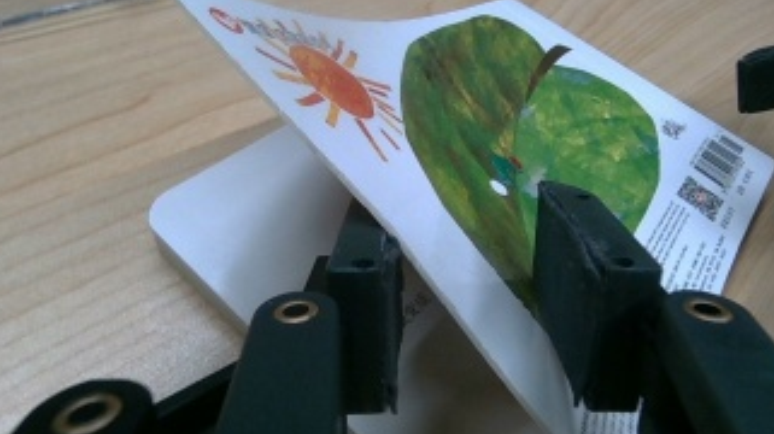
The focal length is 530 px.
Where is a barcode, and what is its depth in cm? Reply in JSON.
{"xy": [717, 160], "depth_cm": 19.6}
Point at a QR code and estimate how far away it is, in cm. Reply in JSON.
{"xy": [700, 196], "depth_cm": 18.2}
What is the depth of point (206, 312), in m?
0.13
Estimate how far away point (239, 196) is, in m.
0.15
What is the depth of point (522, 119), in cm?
17.2
